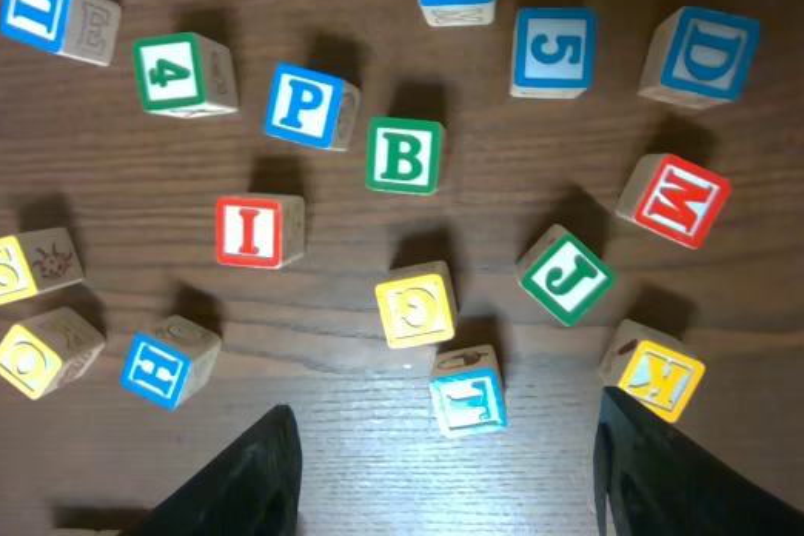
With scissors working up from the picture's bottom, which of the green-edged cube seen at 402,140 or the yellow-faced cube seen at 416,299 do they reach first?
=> the yellow-faced cube
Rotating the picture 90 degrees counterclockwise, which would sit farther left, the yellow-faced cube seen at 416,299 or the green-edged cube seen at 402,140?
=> the green-edged cube
